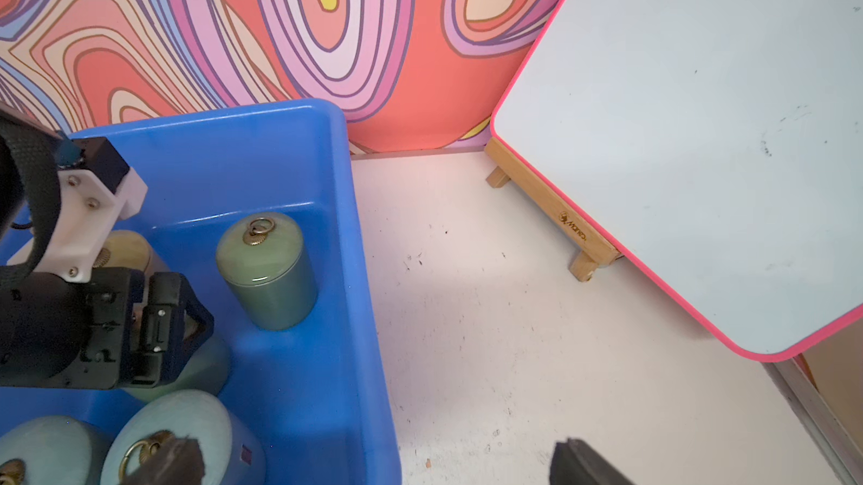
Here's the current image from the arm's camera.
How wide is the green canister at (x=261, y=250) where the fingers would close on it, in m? Probably around 0.072 meters.
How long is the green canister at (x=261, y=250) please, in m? I'd say 0.110 meters.
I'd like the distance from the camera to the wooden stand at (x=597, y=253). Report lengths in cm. The camera is 36.6 centimeters from the wooden stand at (x=597, y=253).
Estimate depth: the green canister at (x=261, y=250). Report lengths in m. Around 0.324 meters.
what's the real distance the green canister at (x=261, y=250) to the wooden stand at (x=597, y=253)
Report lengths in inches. Estimated: 12.9 inches.
